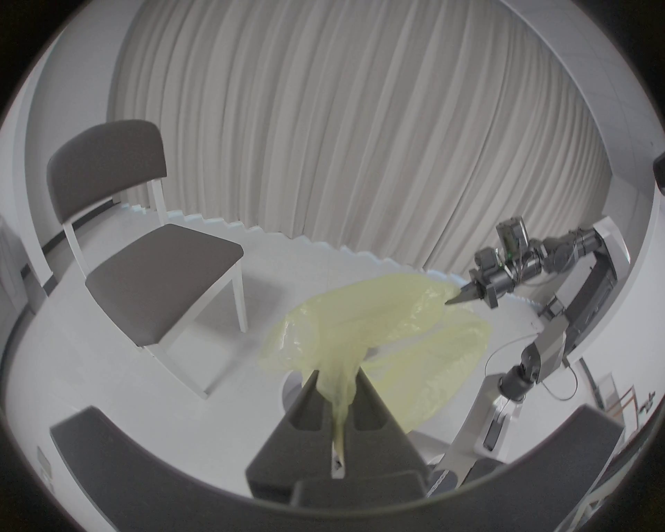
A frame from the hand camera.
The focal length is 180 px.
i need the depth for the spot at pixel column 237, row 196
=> It's about 132.9 cm away.
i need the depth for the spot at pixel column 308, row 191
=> It's about 131.7 cm away.
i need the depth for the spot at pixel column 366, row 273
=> It's about 138.0 cm away.
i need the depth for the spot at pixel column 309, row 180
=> It's about 125.6 cm away.
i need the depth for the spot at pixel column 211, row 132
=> It's about 98.2 cm away.
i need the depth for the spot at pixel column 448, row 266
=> It's about 161.7 cm away.
